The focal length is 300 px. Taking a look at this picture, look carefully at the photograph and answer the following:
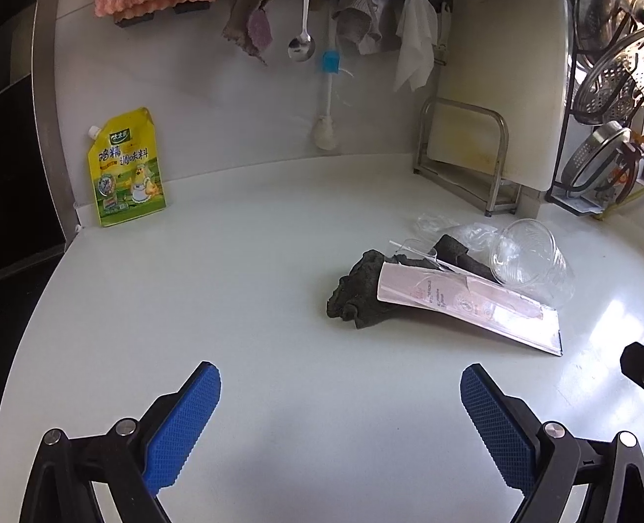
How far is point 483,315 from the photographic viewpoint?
211mm

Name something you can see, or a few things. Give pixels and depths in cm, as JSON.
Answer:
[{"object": "yellow seasoning pouch", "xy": [126, 169], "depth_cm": 39.6}, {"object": "dark crumpled rag", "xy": [358, 296], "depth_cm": 23.4}, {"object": "metal stand", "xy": [503, 146], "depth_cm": 35.9}, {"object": "cup", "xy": [530, 260], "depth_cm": 21.0}]

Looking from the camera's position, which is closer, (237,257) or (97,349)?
(97,349)

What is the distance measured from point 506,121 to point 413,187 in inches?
8.26

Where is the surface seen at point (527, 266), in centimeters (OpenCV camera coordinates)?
(17.4, 0.2, 21.3)

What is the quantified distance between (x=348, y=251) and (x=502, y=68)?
1.287 ft

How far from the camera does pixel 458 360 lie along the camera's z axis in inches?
8.02

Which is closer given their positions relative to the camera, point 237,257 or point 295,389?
point 295,389

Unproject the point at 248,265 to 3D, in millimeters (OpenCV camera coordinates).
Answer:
(-77, 4, 310)

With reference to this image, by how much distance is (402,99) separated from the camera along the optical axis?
507 mm

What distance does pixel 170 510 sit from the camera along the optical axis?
110 mm

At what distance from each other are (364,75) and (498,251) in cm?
39.8

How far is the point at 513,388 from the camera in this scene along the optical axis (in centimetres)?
17.7

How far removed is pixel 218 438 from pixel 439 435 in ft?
0.46

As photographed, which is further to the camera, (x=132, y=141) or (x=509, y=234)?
(x=132, y=141)

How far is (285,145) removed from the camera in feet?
1.63

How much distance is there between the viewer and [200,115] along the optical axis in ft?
1.37

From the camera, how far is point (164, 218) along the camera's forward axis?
0.42 metres
